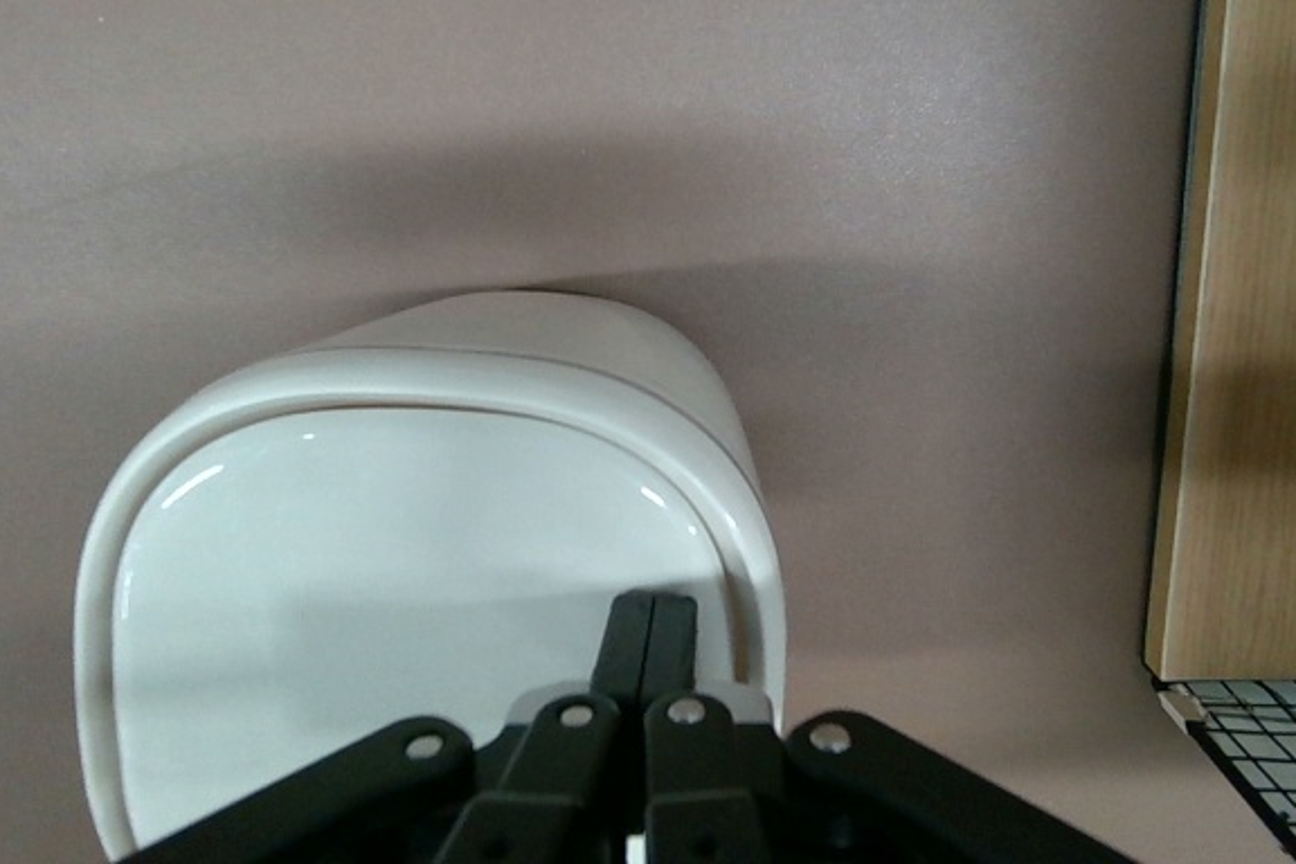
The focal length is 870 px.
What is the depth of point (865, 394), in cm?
28.9
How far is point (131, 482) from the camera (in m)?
0.152
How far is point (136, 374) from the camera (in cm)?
28.8
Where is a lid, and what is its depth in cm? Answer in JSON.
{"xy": [325, 572], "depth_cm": 15.3}
